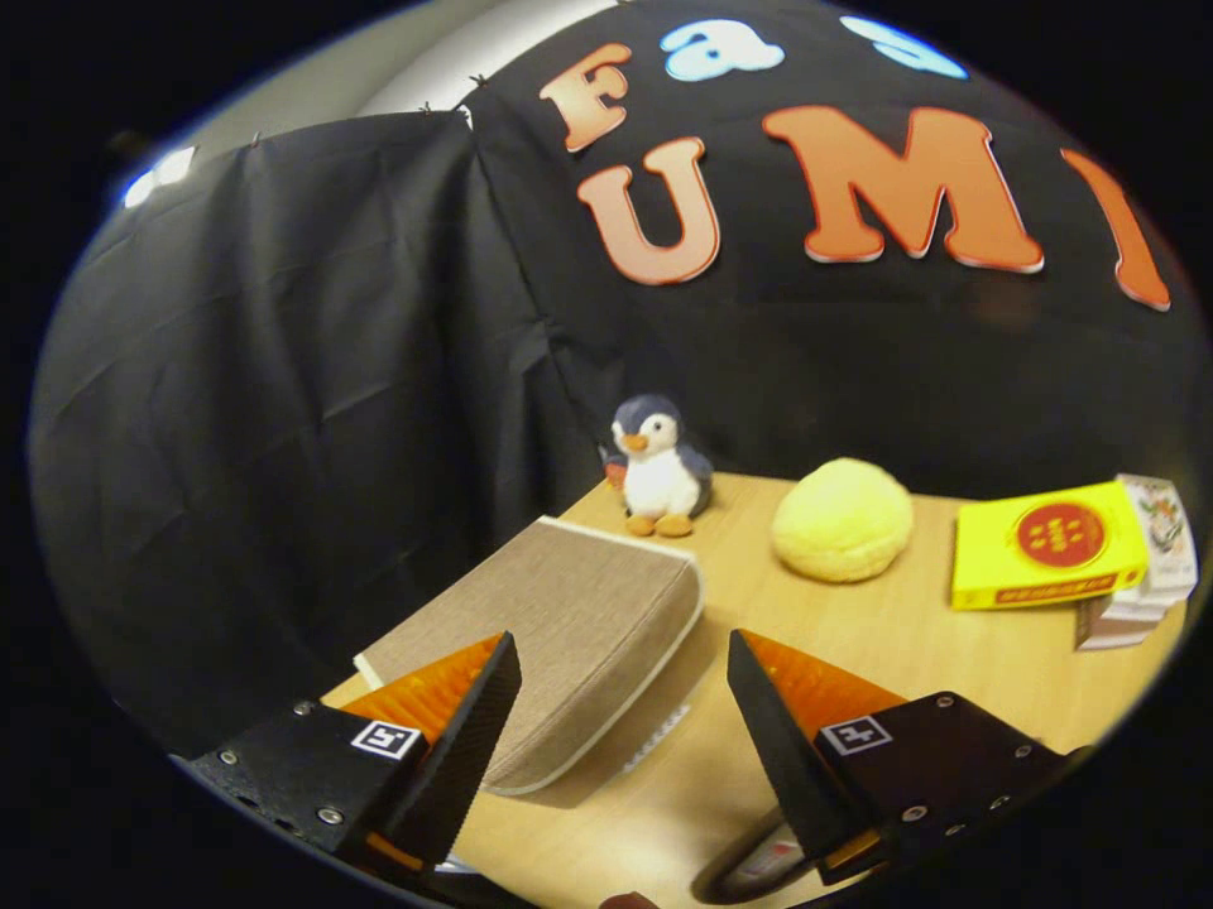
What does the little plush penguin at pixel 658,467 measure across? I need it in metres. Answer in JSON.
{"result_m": 0.128}
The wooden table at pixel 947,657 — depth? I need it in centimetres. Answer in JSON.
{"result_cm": 29.0}
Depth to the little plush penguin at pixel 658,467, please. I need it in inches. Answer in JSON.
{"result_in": 25.5}
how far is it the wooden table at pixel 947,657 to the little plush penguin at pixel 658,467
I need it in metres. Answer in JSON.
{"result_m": 0.508}
